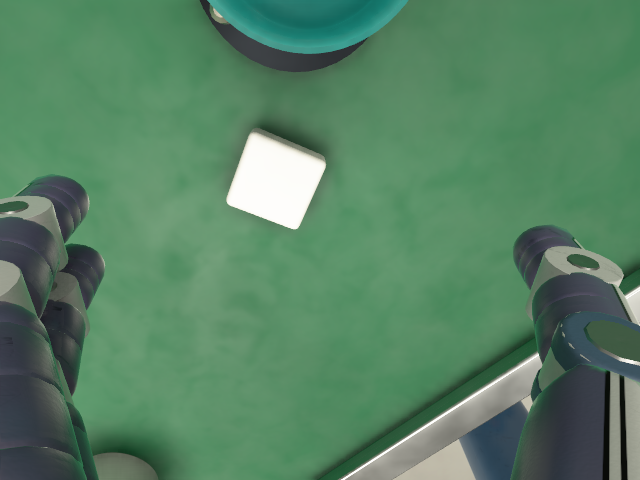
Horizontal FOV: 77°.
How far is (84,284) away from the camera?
0.378 ft

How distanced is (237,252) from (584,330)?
0.237 m

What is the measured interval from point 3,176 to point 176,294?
133 mm

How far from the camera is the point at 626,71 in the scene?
0.248 metres

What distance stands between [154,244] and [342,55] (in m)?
0.177

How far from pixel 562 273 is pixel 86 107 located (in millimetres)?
262

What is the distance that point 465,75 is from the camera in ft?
0.803

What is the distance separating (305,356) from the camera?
0.330 m

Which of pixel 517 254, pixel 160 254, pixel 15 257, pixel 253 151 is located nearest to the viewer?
pixel 15 257

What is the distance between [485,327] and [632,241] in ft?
0.404

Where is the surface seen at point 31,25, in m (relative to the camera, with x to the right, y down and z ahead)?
(-0.161, -0.120, 0.224)

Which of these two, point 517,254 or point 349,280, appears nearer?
point 517,254

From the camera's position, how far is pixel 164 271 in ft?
0.958

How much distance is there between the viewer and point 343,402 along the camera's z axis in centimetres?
35.4

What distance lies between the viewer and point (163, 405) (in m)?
0.346

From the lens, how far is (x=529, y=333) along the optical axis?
33.0 cm

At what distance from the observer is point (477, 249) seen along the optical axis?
0.970ft

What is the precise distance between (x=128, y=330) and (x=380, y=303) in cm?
19.7

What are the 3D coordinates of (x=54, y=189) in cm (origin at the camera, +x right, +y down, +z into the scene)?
(-7.1, -1.4, 10.8)

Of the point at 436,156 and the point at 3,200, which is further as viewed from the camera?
the point at 436,156

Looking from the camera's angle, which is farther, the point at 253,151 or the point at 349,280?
the point at 349,280

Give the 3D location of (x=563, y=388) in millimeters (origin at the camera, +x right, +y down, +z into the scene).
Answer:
(42, 26, 69)

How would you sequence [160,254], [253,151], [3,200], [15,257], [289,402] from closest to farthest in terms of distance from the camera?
1. [15,257]
2. [3,200]
3. [253,151]
4. [160,254]
5. [289,402]
